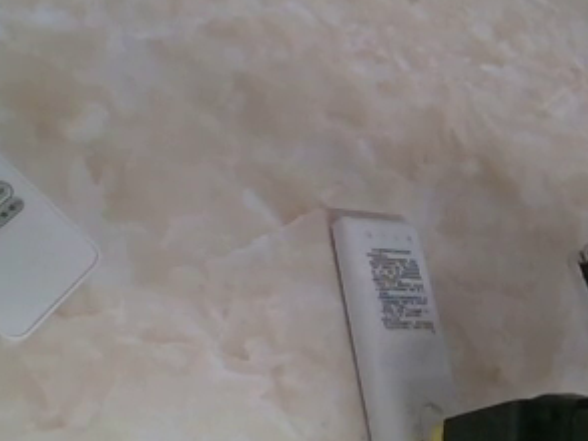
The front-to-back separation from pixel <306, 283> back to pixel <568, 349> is 0.08 metres.
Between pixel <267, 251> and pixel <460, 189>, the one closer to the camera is pixel <267, 251>.
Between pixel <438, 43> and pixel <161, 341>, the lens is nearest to pixel <161, 341>.
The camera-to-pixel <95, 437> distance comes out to 0.30 metres.
